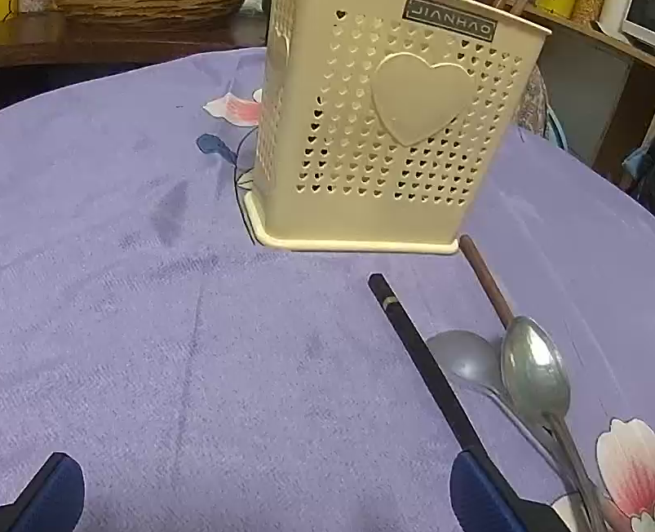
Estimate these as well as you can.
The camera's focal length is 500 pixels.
1. Any idea how far the spot at pixel [50, 259] is from the spot at pixel [183, 139]? Use mm.
169 mm.
2. Ranking the spot at pixel [183, 139] and the spot at pixel [50, 259] by distance from the camera, which comes out farther?
The spot at pixel [183, 139].
3. If I'm looking through this camera, how far away is the spot at pixel [96, 108]? Use mm.
389 mm.
